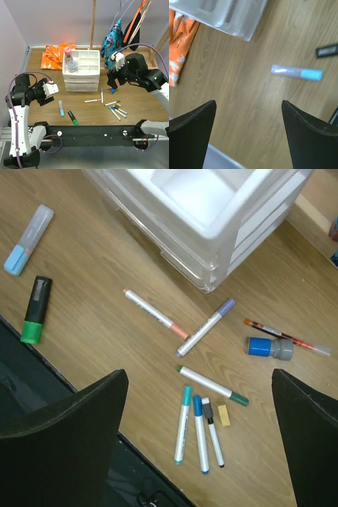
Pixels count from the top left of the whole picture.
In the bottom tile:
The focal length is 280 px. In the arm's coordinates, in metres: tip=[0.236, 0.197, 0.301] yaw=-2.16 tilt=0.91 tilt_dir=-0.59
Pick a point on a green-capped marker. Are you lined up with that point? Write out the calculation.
Green-capped marker: at (211, 385)
Spot straight below the gripper: (206, 358)
Gap right in the image ≈ 0.008 m
Gap up in the image ≈ -0.042 m
Image right, in the arm's axes = (cos(yaw), sin(yaw)) = (cos(-2.16), sin(-2.16)) = (-0.556, -0.831)
Image up, in the arm's axes = (-sin(yaw), cos(yaw)) = (0.831, -0.556)
Move = gap right × image right + gap up × image up = 0.008 × (-0.556, -0.831) + (-0.042) × (0.831, -0.556) = (-0.039, 0.017) m
Target = tip + move = (0.236, 0.197) + (-0.039, 0.017) = (0.197, 0.214) m
Distance to move = √((-0.039)² + 0.017²) = 0.043 m
Lined up (within 0.02 m)? 0.043 ≥ 0.02, so no
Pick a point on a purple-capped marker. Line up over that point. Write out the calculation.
Purple-capped marker: at (206, 327)
Spot straight below the gripper: (206, 358)
Gap right in the image ≈ 0.001 m
Gap up in the image ≈ 0.047 m
Image right, in the arm's axes = (cos(yaw), sin(yaw)) = (cos(-2.16), sin(-2.16)) = (-0.556, -0.831)
Image up, in the arm's axes = (-sin(yaw), cos(yaw)) = (0.831, -0.556)
Move = gap right × image right + gap up × image up = 0.001 × (-0.556, -0.831) + 0.047 × (0.831, -0.556) = (0.039, -0.027) m
Target = tip + move = (0.236, 0.197) + (0.039, -0.027) = (0.275, 0.170) m
Distance to move = √(0.039² + (-0.027)²) = 0.047 m
Lined up before the move (within 0.02 m)? 0.047 ≥ 0.02, so no
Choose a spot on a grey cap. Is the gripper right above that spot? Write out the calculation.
Grey cap: at (285, 350)
Spot straight below the gripper: (206, 358)
Gap right in the image ≈ 0.116 m
Gap up in the image ≈ 0.012 m
Image right, in the arm's axes = (cos(yaw), sin(yaw)) = (cos(-2.16), sin(-2.16)) = (-0.556, -0.831)
Image up, in the arm's axes = (-sin(yaw), cos(yaw)) = (0.831, -0.556)
Move = gap right × image right + gap up × image up = 0.116 × (-0.556, -0.831) + 0.012 × (0.831, -0.556) = (-0.055, -0.103) m
Target = tip + move = (0.236, 0.197) + (-0.055, -0.103) = (0.181, 0.094) m
Distance to move = √((-0.055)² + (-0.103)²) = 0.117 m
Lined up (within 0.02 m)? 0.117 ≥ 0.02, so no
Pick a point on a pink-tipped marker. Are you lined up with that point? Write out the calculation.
Pink-tipped marker: at (155, 313)
Spot straight below the gripper: (206, 358)
Gap right in the image ≈ -0.078 m
Gap up in the image ≈ 0.070 m
Image right, in the arm's axes = (cos(yaw), sin(yaw)) = (cos(-2.16), sin(-2.16)) = (-0.556, -0.831)
Image up, in the arm's axes = (-sin(yaw), cos(yaw)) = (0.831, -0.556)
Move = gap right × image right + gap up × image up = -0.078 × (-0.556, -0.831) + 0.070 × (0.831, -0.556) = (0.102, 0.026) m
Target = tip + move = (0.236, 0.197) + (0.102, 0.026) = (0.338, 0.223) m
Distance to move = √(0.102² + 0.026²) = 0.105 m
Lined up (within 0.02 m)? 0.105 ≥ 0.02, so no
